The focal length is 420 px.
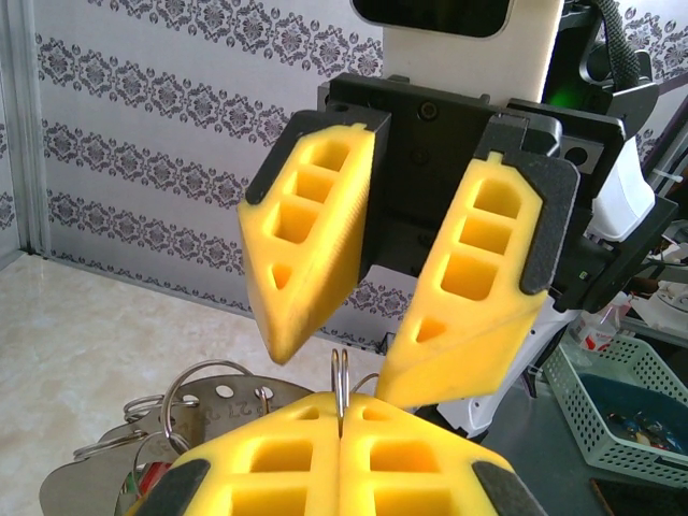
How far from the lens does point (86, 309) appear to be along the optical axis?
27.81 inches

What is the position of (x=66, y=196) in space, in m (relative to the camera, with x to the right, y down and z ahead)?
(-0.513, -0.124, 0.793)

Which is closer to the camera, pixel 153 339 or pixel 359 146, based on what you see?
pixel 359 146

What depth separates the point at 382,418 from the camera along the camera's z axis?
0.080 m

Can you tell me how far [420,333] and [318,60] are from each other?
2.091ft

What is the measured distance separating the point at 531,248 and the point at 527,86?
6.0 cm

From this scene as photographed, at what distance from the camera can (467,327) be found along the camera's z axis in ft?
0.286

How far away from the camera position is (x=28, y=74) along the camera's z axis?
67.7 cm

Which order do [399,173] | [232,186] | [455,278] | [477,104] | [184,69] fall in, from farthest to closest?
[232,186]
[184,69]
[399,173]
[477,104]
[455,278]

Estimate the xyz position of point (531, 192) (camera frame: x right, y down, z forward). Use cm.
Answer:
(4.8, -1.7, 10.3)

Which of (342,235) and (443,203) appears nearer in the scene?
(342,235)

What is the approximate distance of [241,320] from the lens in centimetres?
78.8

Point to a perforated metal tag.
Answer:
(231, 392)

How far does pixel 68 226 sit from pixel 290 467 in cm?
92.0

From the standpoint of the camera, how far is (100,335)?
665 millimetres

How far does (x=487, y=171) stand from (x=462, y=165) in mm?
28

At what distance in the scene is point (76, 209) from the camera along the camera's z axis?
0.806 m

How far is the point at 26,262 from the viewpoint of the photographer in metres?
0.759
